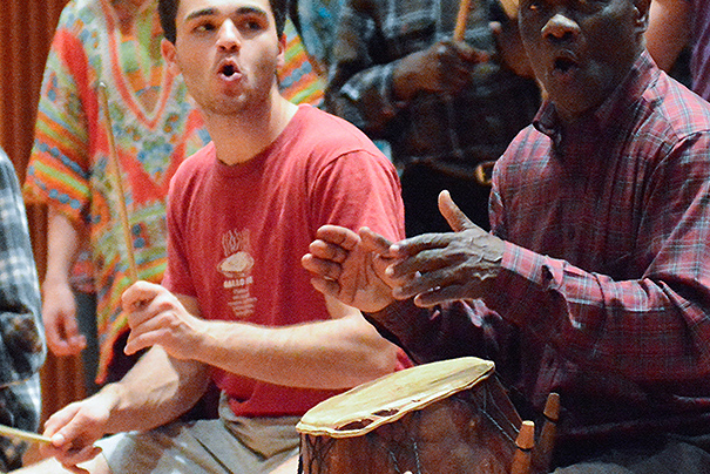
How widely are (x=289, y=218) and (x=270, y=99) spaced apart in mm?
328

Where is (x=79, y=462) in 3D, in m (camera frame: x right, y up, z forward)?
(-0.47, -0.38, 7.15)

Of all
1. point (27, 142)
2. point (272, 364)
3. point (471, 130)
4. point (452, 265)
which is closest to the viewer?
point (452, 265)

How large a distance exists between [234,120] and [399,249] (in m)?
1.97

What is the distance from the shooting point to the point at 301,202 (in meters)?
7.06

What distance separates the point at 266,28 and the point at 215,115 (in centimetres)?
19

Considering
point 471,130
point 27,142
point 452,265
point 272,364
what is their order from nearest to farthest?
point 452,265 → point 272,364 → point 471,130 → point 27,142

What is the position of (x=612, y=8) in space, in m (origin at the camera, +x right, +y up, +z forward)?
(0.36, 0.32, 5.87)

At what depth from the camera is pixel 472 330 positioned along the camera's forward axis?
6.09 m

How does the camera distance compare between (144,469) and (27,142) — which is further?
(27,142)

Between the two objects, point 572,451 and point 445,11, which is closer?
point 572,451

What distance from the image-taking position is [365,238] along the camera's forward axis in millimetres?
5389

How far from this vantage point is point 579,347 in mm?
5445

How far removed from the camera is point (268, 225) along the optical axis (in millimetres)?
7149

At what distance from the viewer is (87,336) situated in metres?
11.7

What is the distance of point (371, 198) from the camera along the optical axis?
6957mm

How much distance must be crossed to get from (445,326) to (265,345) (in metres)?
0.76

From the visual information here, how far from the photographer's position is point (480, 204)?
29.1ft

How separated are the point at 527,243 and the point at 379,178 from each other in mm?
985

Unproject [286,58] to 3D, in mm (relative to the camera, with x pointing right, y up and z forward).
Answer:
(-139, 365, 8607)

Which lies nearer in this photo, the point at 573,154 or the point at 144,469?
the point at 573,154

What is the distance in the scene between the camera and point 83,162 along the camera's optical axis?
9.49 meters

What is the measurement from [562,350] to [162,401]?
189 cm
